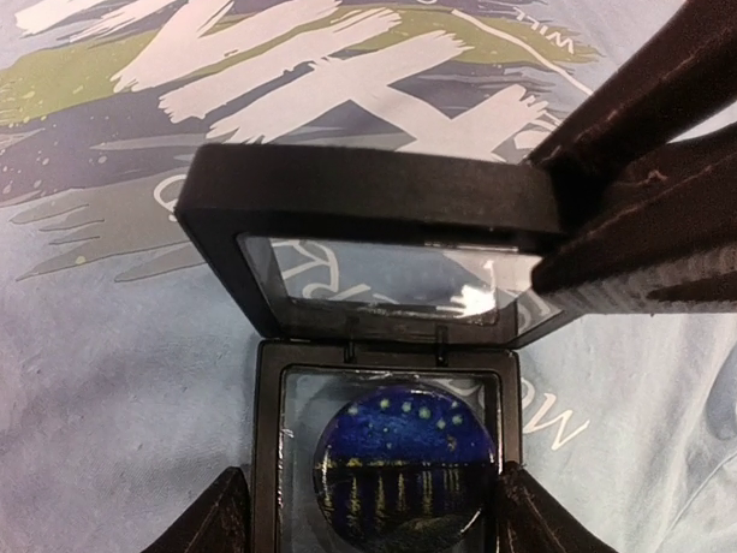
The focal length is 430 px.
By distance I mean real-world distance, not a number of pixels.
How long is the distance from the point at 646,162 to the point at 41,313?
5.92 inches

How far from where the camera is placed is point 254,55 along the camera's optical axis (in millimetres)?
150

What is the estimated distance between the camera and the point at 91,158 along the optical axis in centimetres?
12.3

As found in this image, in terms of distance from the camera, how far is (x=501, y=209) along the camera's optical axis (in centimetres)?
4.8

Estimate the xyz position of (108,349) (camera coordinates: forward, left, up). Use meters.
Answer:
(0.103, 0.073, -0.020)

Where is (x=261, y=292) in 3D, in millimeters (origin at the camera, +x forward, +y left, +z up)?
(74, 19, -3)

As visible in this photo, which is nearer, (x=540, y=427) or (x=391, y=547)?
(x=391, y=547)

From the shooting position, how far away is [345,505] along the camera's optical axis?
0.084 metres

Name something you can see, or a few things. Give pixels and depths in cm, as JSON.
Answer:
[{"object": "brooch", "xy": [408, 474], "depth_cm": 8.7}, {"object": "clothing", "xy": [89, 348], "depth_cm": 10.2}, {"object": "small black display box", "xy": [268, 444], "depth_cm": 9.6}]

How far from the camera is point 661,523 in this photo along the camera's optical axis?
102 millimetres

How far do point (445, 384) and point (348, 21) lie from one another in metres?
0.156

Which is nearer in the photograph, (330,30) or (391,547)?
(391,547)

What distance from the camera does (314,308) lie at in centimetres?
8.5

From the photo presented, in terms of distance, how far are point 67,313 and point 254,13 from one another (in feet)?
0.476

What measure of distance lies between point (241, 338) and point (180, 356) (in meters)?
0.018

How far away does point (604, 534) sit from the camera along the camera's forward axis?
0.101m

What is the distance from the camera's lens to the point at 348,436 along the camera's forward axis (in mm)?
90

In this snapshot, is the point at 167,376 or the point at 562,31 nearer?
the point at 167,376
